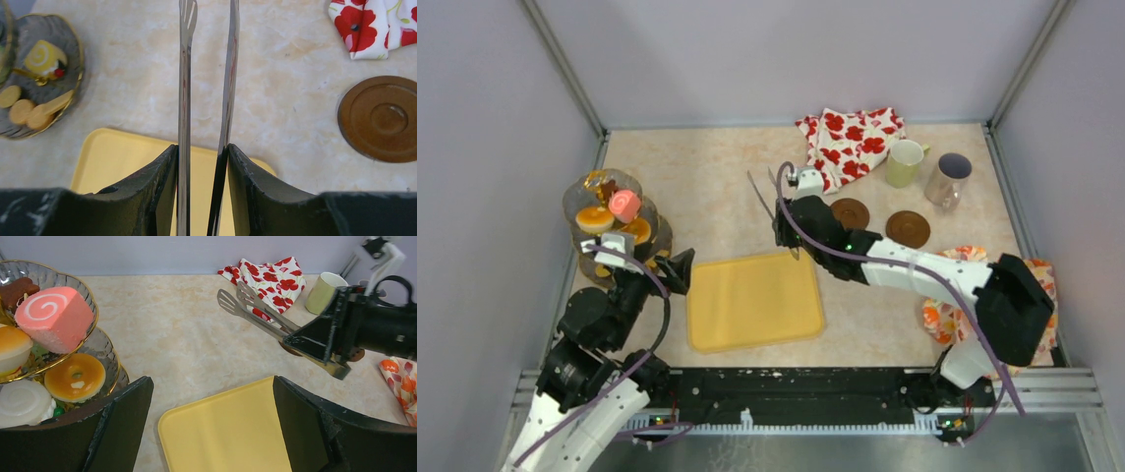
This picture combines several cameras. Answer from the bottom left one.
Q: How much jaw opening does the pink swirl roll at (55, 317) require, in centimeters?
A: 5.9 centimeters or so.
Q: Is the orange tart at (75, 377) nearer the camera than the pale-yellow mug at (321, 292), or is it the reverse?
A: The orange tart, by the look of it.
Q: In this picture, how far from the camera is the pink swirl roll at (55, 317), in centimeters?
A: It's 18.1 centimeters away.
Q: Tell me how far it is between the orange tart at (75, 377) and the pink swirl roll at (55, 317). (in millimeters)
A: ~122 millimeters
